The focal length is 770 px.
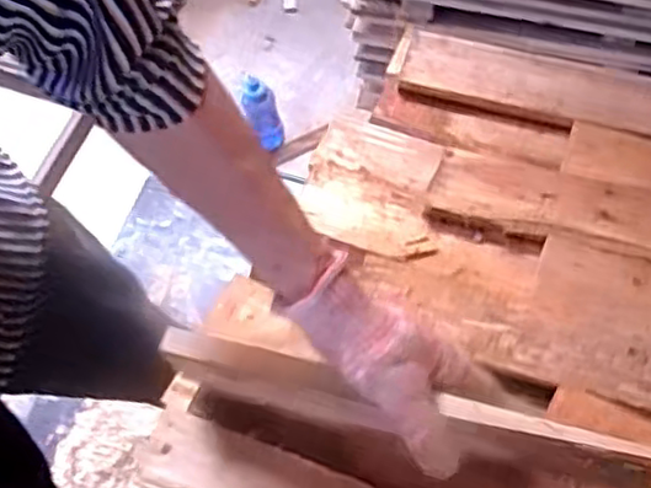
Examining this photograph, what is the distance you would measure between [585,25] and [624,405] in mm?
784

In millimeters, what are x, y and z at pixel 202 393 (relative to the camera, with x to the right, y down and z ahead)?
(-95, 117, 599)

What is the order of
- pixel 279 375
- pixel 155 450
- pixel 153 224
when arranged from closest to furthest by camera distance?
pixel 279 375
pixel 155 450
pixel 153 224

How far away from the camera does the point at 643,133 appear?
0.672 m

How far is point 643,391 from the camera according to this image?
564 mm

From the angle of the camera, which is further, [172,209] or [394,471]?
[172,209]

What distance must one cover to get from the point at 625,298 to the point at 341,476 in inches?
10.49

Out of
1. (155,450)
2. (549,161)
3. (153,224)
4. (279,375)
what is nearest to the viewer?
(279,375)

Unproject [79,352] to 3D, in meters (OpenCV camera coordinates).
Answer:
(-0.209, 0.093, 0.669)

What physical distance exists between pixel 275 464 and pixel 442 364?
0.539 feet

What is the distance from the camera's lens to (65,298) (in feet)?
2.161

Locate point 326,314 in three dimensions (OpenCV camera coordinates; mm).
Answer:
(1, 42, 463)

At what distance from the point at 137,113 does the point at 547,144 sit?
41.5 cm

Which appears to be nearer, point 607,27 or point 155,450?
point 155,450

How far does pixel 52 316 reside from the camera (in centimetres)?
65.5

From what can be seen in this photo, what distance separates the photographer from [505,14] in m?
1.206

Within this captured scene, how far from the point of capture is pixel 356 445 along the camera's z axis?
56.9 cm

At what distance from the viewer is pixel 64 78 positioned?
394 millimetres

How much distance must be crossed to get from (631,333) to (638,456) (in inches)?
6.36

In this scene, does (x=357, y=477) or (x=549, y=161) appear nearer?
(x=357, y=477)

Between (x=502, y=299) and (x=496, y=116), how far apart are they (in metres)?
0.195

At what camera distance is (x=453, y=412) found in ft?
1.569

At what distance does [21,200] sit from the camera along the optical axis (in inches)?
21.80
